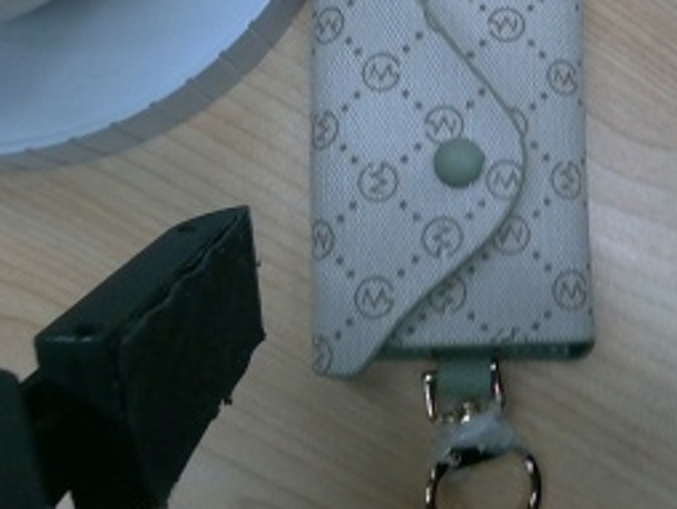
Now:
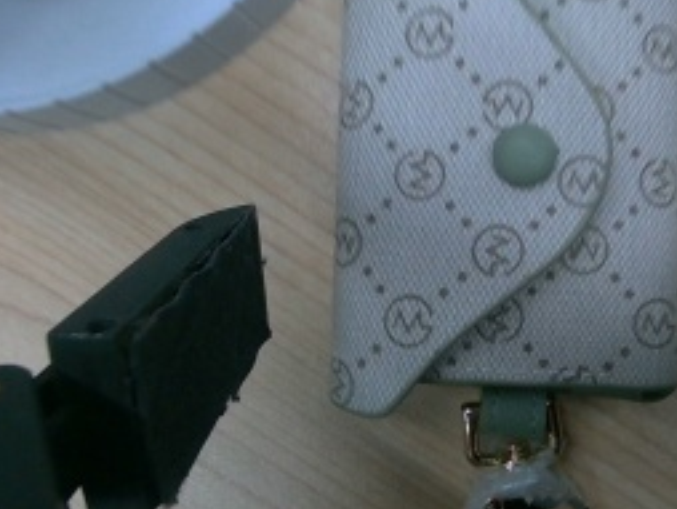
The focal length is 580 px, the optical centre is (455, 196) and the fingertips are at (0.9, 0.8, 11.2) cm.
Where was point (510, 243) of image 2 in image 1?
[451, 231]
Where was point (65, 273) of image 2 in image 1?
[73, 288]
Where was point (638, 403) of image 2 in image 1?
[566, 364]
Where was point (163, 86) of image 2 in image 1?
[160, 124]
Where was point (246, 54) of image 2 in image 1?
[228, 96]
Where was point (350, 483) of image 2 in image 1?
[330, 452]
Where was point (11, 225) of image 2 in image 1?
[24, 249]
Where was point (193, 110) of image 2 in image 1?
[184, 144]
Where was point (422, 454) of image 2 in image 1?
[390, 421]
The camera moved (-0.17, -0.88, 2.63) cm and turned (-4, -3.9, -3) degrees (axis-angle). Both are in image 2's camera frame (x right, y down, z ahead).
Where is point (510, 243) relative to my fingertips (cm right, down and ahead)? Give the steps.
Match in image 1: (451, 231)
Lens distortion: small
Corrected for the turn = (451, 231) rotated by (4, 3.9, 3) degrees = (490, 191)
Shift in y = 191 - 243 = -52 px
Pixels from centre = 191 - 196 = -5 px
Depth = (focal length · move down - pixels from centre · move ahead) / shift = (580 · (-0.88) - (-5) · 2.63) / (-52) = (-510.4 - (-13.15)) / (-52) = -497.25 / (-52) = 9.6 cm
Right of the camera = (x - centre x) · depth / focal length = (510 - 455) · 9.6 / 580 = 0.9 cm
Down from the camera = (y - centre y) · depth / focal length = (243 - 196) · 9.6 / 580 = 0.8 cm
Offset = (right, down, depth) - fingertips = (0.9, 0.8, 9.6) - (0.9, 0.8, 11.2) = (0.0, 0.0, -1.6) cm
If I closed now, would that point be between the fingertips? yes
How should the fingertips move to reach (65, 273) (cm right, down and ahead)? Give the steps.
Match in image 1: (73, 288)
Lens distortion: small
Corrected for the turn = (73, 288) rotated by (4, 3.9, 3) degrees = (127, 226)
Shift in x = 127 - 65 = 62 px
Pixels from centre = 127 - 455 = -328 px
Depth = (focal length · move right - pixels from centre · move ahead) / shift = (580 · (-0.17) - (-328) · 2.63) / 62 = (-98.6 - (-862.64)) / 62 = 764.04 / 62 = 12.3 cm
Right of the camera = (x - centre x) · depth / focal length = (65 - 455) · 12.3 / 580 = -8.3 cm
Down from the camera = (y - centre y) · depth / focal length = (273 - 196) · 12.3 / 580 = 1.6 cm
Offset = (right, down, depth) - fingertips = (-8.3, 1.6, 12.3) - (0.9, 0.8, 11.2) = (-9.2, 0.8, 1.1) cm
If I closed now, would that point be between the fingertips? no
